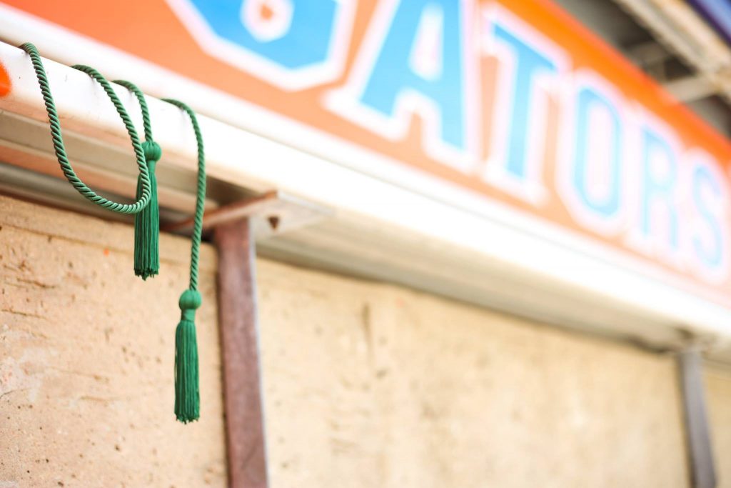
Which is farther from the spot the photo was taken from, the green tassel near (148, 221) or the metal bracket near (262, 213)?
metal bracket

What's the distance from my viewpoint to pixel (389, 110)? Answer in cm. Digits only.
134.7

Of the two, pixel (83, 362) and pixel (330, 36), which one is farther back?
pixel (330, 36)

For the log: distance between the green tassel near (148, 221) and the metal bracket near (262, 213)? Answer in cm. Digits only.
22.8

